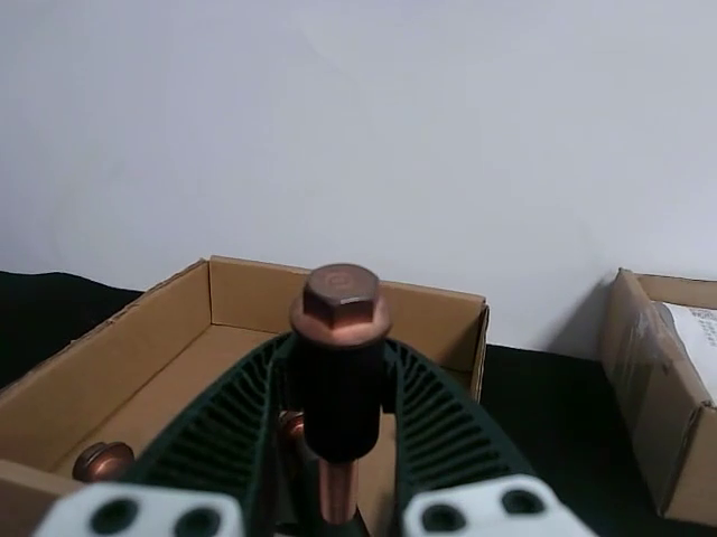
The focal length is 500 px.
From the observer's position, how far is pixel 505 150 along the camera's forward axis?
0.846 feet

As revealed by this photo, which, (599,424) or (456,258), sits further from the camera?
(456,258)

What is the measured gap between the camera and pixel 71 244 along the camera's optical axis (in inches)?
13.07

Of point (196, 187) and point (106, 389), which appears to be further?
point (196, 187)

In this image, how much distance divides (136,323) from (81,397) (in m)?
0.038

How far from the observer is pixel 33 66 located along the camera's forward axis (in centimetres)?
29.6

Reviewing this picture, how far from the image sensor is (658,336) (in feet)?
0.664

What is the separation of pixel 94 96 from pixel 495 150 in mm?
230

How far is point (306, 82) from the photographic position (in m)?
0.267

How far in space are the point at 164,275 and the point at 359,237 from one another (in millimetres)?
132

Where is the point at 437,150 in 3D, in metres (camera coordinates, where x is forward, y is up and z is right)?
(0.265, 0.062, 0.035)

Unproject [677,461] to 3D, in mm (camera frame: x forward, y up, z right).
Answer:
(173, -66, 105)

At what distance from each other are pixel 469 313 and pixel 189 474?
0.183m

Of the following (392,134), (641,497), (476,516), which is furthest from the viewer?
(392,134)

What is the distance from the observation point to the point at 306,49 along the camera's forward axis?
0.858 feet

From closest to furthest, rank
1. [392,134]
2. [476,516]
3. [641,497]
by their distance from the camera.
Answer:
[476,516]
[641,497]
[392,134]

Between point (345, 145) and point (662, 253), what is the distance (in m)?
0.174

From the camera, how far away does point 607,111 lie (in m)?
0.243

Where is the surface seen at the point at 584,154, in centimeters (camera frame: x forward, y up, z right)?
(25.1, 5.7, 10.6)

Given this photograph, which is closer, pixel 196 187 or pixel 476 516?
pixel 476 516

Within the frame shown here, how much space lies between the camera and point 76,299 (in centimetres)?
31.3

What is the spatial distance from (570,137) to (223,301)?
20.0 centimetres

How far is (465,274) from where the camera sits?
284 millimetres
